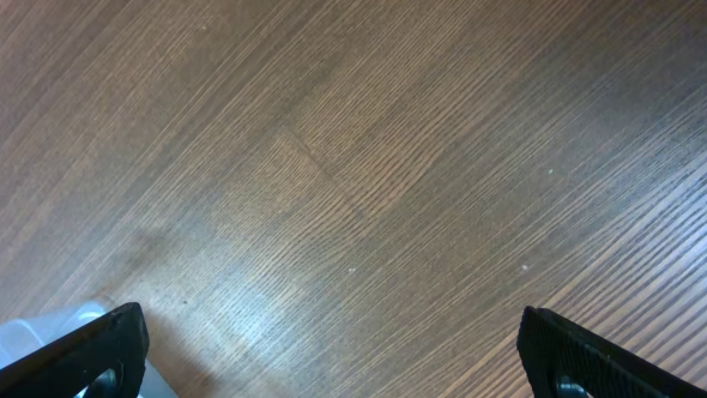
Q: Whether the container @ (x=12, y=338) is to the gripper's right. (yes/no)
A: No.
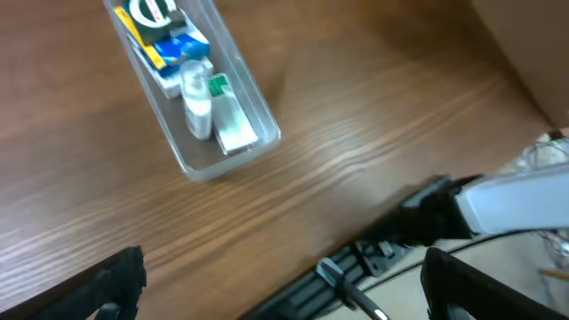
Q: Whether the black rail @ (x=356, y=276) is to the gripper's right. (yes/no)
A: Yes.
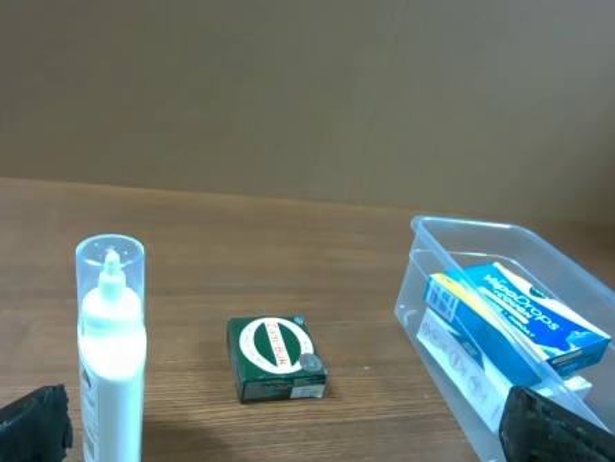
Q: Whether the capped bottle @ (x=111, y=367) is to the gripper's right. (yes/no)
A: No.
